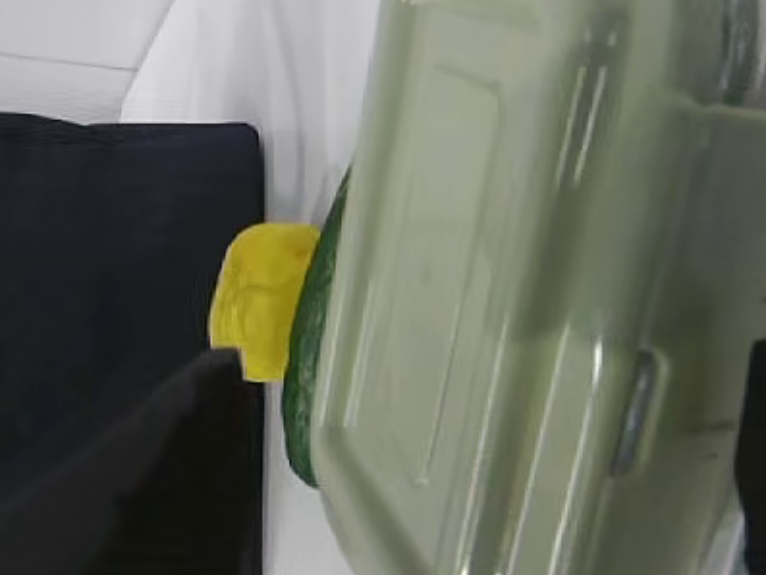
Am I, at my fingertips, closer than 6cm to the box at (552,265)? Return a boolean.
true
